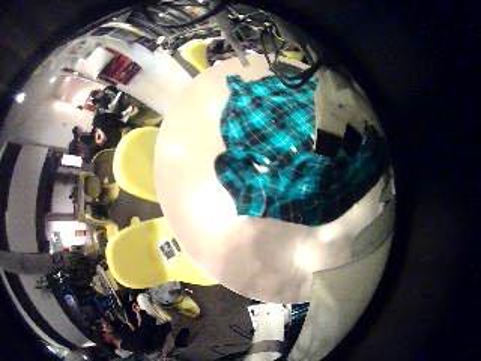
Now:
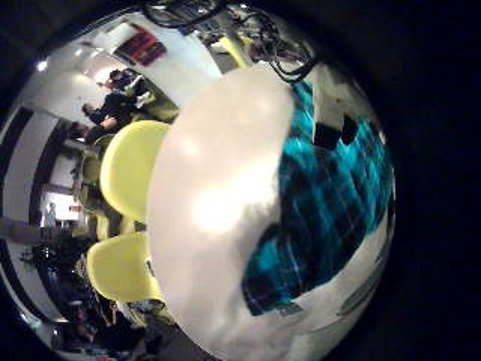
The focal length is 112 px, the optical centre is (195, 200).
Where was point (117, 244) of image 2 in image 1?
[131, 233]
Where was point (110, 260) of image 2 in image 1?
[127, 249]
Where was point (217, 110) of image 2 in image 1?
[186, 109]
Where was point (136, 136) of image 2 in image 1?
[135, 139]
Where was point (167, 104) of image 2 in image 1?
[150, 114]
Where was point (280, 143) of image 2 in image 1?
[221, 115]
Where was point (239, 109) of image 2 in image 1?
[198, 104]
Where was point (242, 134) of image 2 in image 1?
[201, 118]
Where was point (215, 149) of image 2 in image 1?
[189, 130]
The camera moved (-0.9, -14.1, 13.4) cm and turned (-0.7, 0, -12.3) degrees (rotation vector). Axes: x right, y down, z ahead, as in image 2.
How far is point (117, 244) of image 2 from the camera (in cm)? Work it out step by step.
Same point in image 1: (131, 233)
Lens distortion: too large to triangulate
Depth ≈ 54.4 cm
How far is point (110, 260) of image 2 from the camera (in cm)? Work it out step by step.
Same point in image 1: (127, 249)
Lens distortion: too large to triangulate
Depth ≈ 50.9 cm
